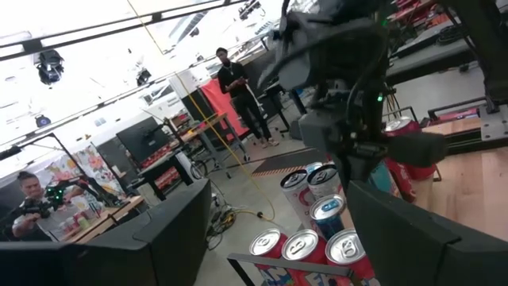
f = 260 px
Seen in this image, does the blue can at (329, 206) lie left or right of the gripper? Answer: right
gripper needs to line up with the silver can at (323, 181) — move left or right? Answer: right
